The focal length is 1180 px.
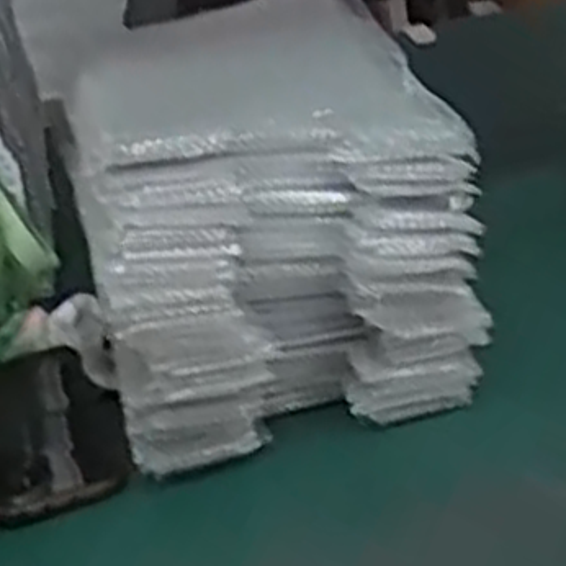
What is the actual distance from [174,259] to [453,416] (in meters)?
0.207

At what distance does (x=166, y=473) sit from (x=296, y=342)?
0.358 ft

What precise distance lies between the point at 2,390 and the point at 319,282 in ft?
1.122

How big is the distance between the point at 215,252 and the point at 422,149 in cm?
12.7

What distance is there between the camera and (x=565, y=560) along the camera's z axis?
61.5cm

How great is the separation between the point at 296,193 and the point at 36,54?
1970 millimetres

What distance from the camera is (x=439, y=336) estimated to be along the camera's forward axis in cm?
69.1

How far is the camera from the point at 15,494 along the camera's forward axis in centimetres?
93.2

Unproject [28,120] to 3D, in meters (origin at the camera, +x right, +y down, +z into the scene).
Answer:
(-0.218, -0.139, 1.066)

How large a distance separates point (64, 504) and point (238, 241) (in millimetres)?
195

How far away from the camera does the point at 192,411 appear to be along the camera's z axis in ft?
2.222

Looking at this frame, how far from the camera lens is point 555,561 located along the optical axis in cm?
61.8

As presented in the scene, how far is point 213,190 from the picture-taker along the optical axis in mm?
631

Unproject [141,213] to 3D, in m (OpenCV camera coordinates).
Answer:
(-0.072, -0.035, 0.624)

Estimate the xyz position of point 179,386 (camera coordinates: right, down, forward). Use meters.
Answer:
(-0.057, 0.058, 0.660)

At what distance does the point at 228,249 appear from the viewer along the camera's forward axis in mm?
639

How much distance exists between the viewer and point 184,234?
630mm

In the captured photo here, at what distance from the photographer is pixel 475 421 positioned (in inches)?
28.42
